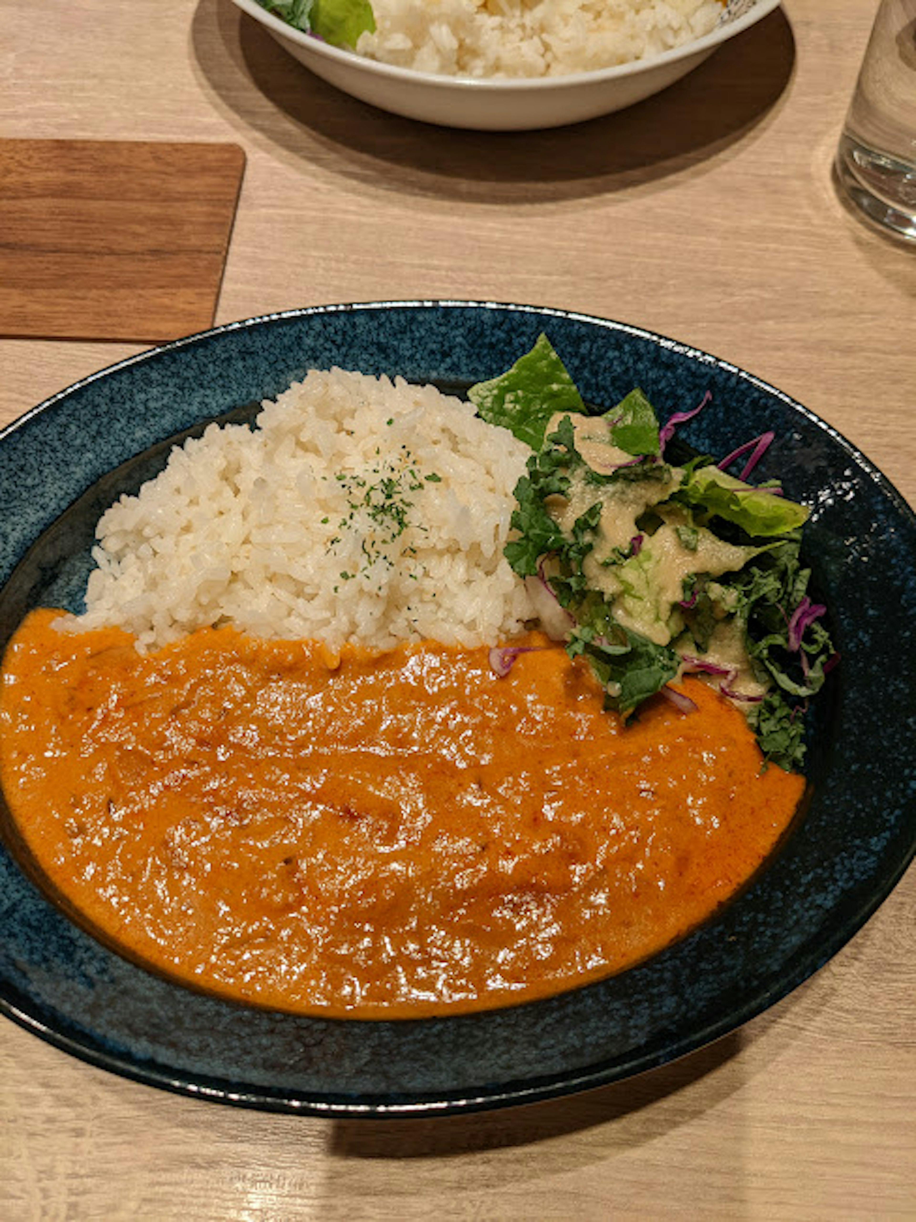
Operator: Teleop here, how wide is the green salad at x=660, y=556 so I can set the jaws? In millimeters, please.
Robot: 79 mm
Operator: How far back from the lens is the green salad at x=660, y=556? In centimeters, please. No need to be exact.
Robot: Approximately 44 cm.
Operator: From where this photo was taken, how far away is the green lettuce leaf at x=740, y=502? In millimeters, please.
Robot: Somewhere near 437 mm.
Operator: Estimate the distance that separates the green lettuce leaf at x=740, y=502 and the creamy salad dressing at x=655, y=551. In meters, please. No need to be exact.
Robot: Around 0.03 m.
